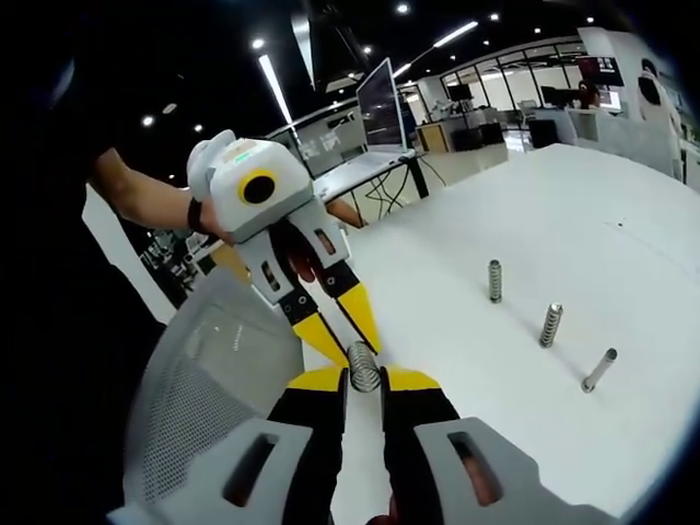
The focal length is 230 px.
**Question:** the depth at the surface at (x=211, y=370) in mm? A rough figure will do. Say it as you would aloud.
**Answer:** two hundred thirty-four millimetres

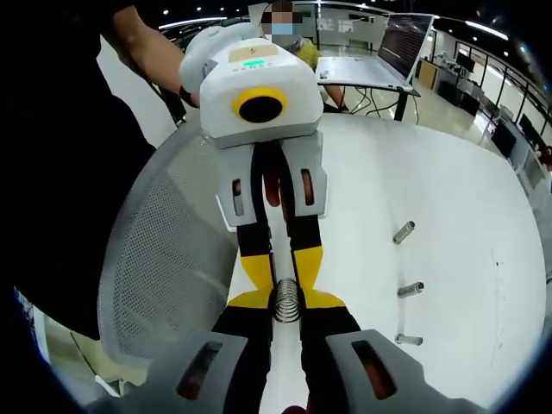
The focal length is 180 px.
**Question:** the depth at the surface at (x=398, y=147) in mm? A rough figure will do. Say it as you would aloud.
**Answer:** three hundred ninety-three millimetres

